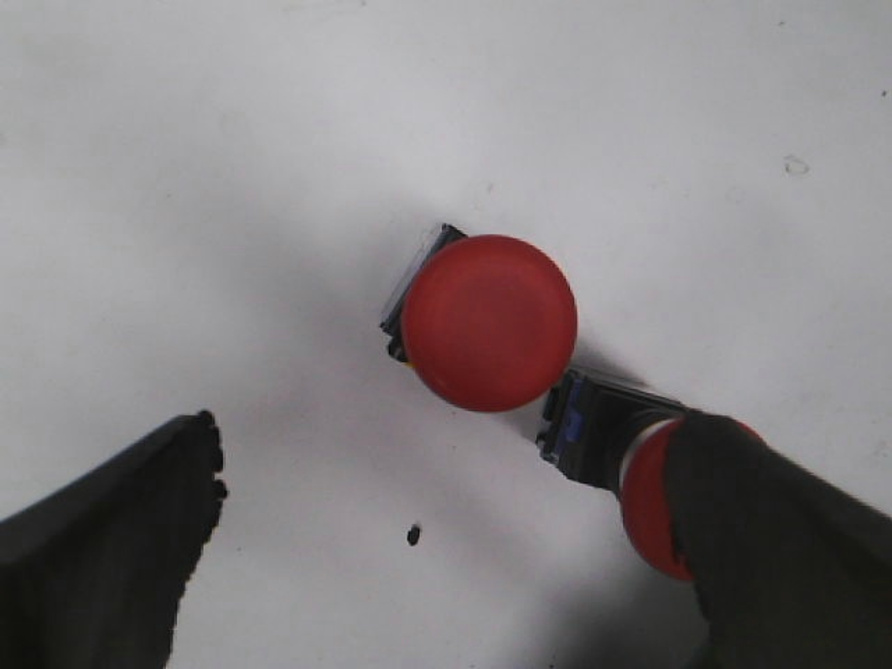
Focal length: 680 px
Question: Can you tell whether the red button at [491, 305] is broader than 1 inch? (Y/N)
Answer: Y

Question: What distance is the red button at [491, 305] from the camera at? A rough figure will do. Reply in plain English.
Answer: The red button at [491, 305] appears at a camera distance of 0.15 metres.

